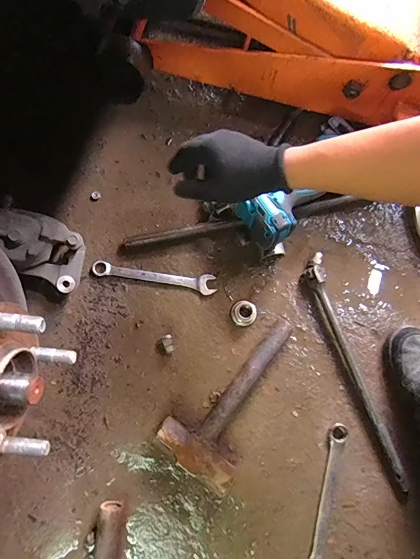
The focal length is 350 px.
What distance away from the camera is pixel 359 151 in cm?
33.5

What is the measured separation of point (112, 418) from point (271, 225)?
0.377m

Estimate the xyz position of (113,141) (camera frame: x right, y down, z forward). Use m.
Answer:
(-0.178, -0.254, 0.648)

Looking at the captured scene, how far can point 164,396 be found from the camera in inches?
21.45

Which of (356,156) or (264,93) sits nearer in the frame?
(356,156)

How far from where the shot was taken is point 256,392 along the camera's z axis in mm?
555

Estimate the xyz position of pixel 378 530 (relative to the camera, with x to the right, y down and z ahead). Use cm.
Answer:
(24.7, 36.9, 51.7)

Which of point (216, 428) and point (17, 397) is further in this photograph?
point (216, 428)

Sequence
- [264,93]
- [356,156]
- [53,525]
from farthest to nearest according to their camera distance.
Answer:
[264,93] → [53,525] → [356,156]

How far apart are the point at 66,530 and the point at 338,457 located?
40.9cm

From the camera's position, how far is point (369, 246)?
2.016 ft

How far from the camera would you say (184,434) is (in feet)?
1.659

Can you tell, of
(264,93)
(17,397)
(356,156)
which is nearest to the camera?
(17,397)

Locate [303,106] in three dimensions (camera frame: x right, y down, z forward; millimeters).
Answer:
(168, -310, 632)

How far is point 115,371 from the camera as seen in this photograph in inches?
21.81

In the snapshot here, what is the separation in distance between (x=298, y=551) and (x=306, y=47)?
75.3 centimetres

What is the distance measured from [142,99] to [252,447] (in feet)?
2.093

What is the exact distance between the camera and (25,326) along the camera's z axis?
0.775ft

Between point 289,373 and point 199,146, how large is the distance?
1.206 feet

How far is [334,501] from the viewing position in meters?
0.522

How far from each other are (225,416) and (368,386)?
0.236 m

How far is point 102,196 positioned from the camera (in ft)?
2.035

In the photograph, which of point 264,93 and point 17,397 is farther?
point 264,93
